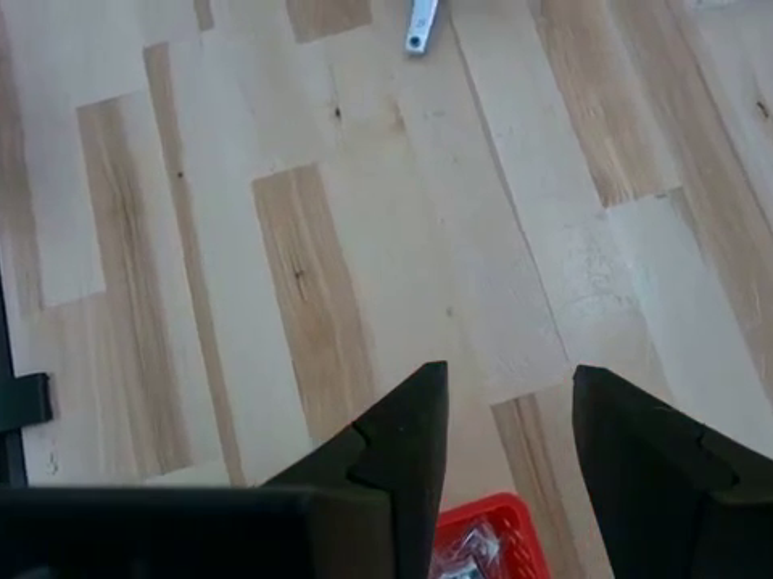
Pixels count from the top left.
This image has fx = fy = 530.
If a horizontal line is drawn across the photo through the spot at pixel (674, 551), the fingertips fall above it.
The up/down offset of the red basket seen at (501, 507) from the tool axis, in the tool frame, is 94 mm down.
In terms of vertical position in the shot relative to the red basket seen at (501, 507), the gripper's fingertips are further up.
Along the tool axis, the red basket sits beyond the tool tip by 64 mm.
